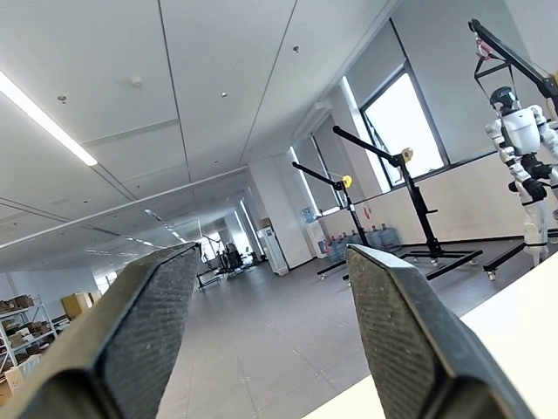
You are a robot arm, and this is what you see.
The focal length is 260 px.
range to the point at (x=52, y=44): 173 cm
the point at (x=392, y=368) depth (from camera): 7 cm
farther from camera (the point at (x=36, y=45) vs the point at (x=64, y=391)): the point at (x=36, y=45)
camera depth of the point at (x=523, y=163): 153 cm
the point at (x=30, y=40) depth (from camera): 164 cm
